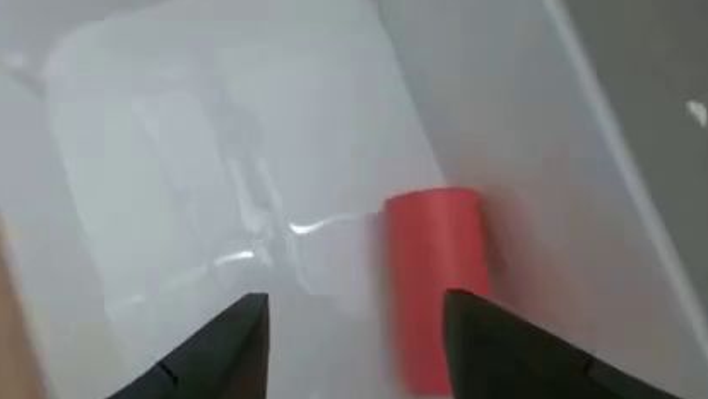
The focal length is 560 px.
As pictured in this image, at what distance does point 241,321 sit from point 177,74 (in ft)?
0.415

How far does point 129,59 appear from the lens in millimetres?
187

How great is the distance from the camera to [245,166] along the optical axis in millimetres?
187

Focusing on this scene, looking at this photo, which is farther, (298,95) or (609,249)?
(298,95)

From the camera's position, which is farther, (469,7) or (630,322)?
(469,7)

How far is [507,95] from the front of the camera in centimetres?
15.4

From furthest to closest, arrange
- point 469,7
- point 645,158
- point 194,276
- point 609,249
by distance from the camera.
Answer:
point 645,158, point 194,276, point 469,7, point 609,249

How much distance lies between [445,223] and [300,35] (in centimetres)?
8.7

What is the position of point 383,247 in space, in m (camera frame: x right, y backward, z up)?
(0.010, -0.189, -0.016)

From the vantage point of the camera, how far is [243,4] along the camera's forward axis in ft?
0.652

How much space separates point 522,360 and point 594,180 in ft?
0.227

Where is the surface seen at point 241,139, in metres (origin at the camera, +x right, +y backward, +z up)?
(-0.039, -0.189, 0.021)

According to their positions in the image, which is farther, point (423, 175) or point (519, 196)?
point (423, 175)

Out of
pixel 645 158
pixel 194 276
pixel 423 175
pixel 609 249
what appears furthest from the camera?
pixel 645 158

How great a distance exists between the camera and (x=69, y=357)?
0.544 feet

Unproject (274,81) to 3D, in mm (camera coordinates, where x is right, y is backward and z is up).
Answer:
(-28, -195, 41)

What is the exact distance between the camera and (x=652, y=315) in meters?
0.128

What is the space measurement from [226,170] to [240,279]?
0.037m

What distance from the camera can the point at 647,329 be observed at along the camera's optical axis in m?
0.130

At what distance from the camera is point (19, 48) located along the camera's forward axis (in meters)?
0.164

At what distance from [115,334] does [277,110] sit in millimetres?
93

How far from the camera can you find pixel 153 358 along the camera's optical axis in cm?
17.0

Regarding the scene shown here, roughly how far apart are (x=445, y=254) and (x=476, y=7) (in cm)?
6.8
